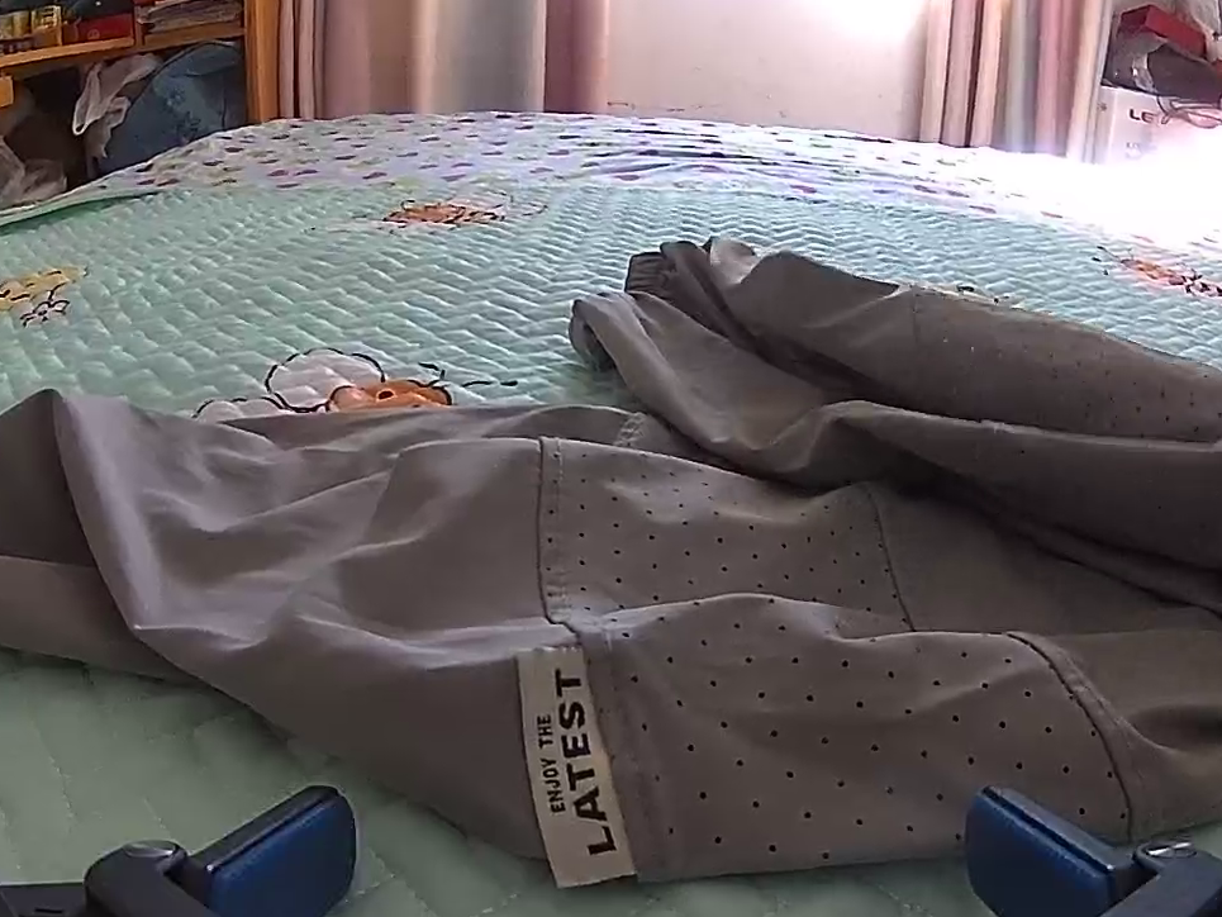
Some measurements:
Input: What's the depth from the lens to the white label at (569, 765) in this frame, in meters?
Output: Approximately 0.149 m.
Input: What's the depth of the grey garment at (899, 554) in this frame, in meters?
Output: Approximately 0.222 m.
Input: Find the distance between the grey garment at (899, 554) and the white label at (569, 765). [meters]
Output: Approximately 0.108 m.
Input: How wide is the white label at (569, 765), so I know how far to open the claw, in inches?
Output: Approximately 0.5 in.
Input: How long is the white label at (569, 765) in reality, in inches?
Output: Approximately 1.5 in.
